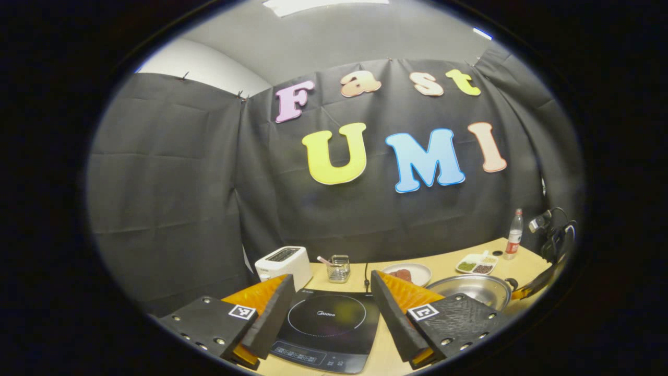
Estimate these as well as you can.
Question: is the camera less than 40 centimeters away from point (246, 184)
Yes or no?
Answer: No.

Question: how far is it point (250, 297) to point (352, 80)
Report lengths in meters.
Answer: 1.207 meters.

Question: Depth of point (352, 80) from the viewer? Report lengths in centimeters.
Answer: 86.1 centimeters.

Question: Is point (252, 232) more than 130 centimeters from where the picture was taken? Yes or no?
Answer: No.

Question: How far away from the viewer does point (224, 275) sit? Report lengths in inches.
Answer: 28.0 inches.

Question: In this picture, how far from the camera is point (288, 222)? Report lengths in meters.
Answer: 0.913 meters.

